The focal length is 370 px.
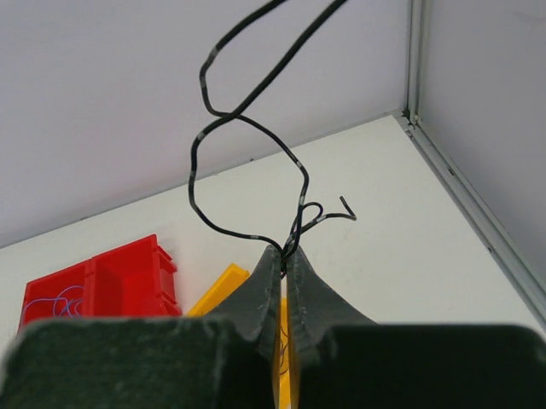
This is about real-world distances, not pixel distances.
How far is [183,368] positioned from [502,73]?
2.024 ft

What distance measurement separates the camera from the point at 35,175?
734mm

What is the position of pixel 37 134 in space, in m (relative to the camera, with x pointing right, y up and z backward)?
(-0.429, 0.128, -0.675)

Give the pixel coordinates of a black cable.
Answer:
(193,175)

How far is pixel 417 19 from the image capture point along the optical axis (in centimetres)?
66.4

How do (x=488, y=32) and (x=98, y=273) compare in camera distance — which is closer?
(x=488, y=32)

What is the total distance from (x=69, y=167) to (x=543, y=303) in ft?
2.78

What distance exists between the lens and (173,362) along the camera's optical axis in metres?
0.03

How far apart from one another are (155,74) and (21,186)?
37.0 cm

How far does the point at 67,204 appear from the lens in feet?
2.63

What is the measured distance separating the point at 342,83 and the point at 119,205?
553mm

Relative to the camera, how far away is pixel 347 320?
75 mm

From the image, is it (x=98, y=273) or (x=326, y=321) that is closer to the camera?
(x=326, y=321)

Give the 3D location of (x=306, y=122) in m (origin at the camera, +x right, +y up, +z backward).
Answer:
(0.071, 0.178, -0.788)

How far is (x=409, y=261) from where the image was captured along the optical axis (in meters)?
0.58

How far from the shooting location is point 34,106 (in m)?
0.64

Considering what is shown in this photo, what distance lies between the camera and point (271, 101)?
0.74 metres

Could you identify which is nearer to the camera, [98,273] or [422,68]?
[98,273]
